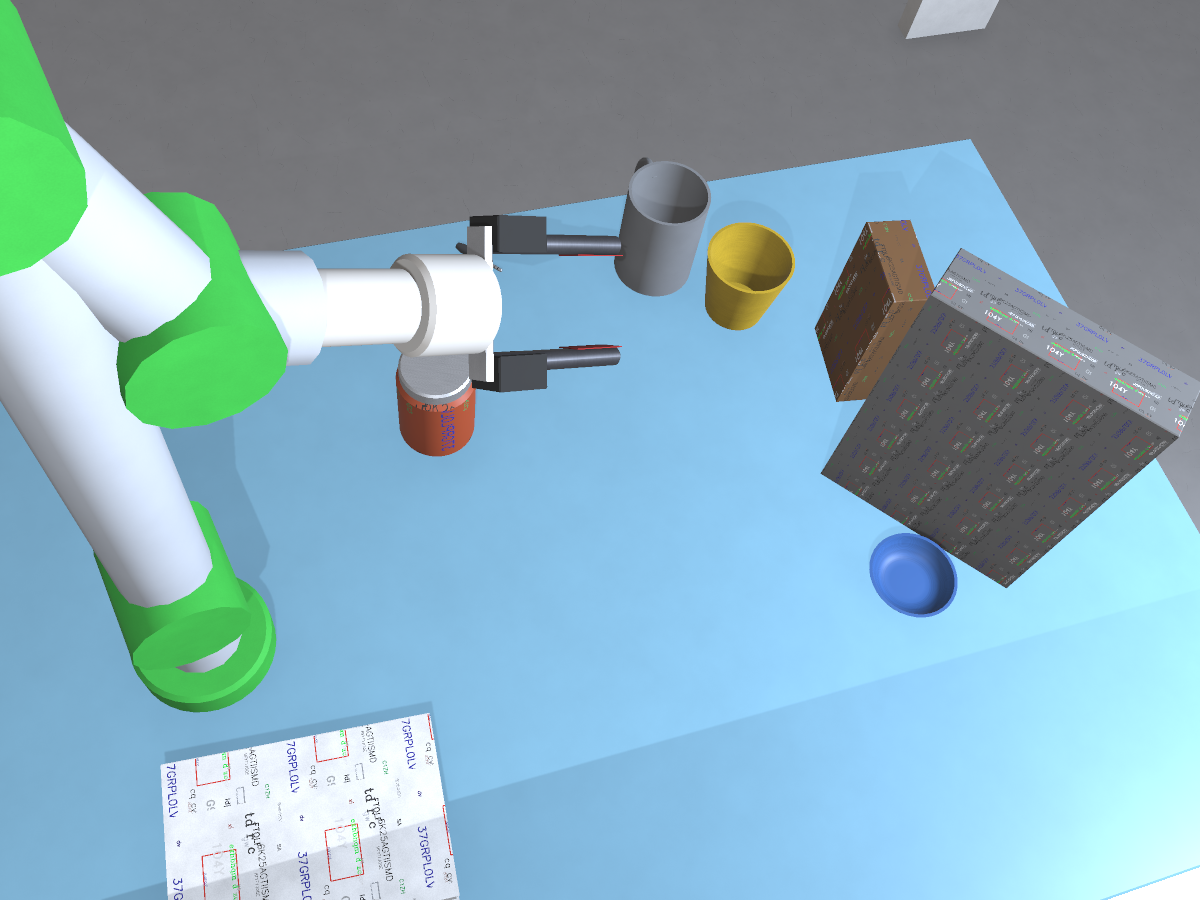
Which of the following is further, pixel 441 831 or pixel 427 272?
pixel 441 831

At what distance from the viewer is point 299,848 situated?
0.880 m

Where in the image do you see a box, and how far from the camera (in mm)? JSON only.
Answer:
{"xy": [872, 307], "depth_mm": 1058}

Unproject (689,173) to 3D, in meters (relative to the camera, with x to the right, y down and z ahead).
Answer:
(0.089, -0.276, 1.143)

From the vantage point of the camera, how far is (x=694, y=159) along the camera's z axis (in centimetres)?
213.0

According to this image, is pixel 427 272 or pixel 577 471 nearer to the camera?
pixel 427 272

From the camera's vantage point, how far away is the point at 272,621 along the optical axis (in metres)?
0.974

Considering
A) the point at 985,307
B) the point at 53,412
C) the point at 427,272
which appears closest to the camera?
the point at 53,412

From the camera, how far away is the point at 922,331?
898mm

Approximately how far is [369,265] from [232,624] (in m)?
0.465

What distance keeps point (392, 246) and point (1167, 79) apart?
1919mm

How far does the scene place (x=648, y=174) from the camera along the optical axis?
1146 mm

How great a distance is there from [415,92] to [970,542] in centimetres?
147.3

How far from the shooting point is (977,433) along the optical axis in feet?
3.111

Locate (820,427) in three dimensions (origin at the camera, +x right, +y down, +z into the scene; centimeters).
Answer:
(22.1, -2.3, 114.8)

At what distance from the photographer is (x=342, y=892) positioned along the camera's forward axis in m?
0.869

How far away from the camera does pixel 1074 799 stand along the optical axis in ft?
3.267

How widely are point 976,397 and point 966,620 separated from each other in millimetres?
252
